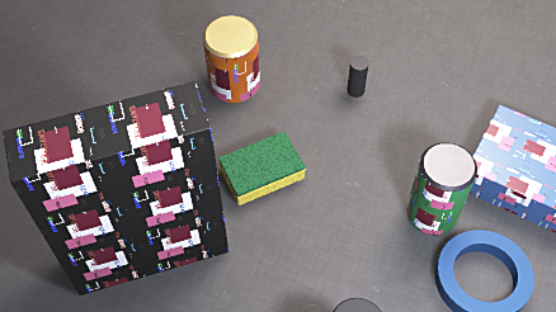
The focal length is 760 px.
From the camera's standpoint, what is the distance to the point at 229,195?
1.004 metres

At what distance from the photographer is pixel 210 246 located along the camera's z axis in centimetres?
93.0

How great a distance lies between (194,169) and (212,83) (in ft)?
1.022

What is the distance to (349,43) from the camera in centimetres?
114.0

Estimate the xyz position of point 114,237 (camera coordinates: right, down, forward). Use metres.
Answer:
(-0.182, 0.091, 0.837)

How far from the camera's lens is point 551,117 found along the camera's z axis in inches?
42.02

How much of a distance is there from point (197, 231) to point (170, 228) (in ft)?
0.125

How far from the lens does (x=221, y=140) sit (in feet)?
3.447

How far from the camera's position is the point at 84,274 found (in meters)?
0.887

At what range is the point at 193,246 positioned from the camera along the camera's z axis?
3.005 ft

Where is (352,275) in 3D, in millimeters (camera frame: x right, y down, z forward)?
(91, 149, 944)

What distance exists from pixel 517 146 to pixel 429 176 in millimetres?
172

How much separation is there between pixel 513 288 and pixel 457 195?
14.5 centimetres

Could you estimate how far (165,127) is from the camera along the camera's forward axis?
0.720m

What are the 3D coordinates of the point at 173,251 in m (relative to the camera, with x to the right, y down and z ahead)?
(-0.127, 0.116, 0.910)

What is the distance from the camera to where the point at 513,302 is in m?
0.900
